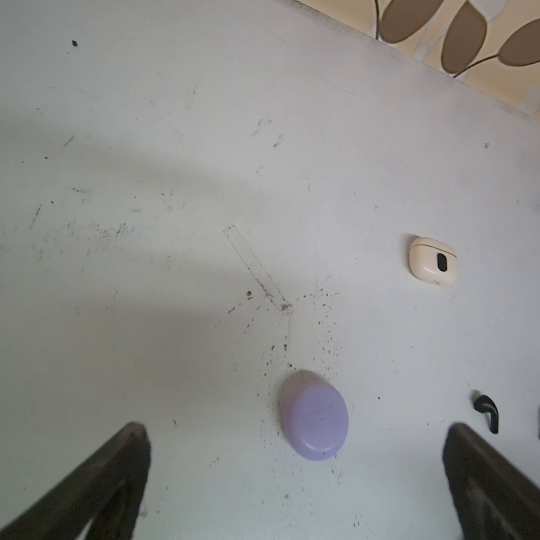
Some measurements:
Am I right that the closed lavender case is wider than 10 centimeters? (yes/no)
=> No
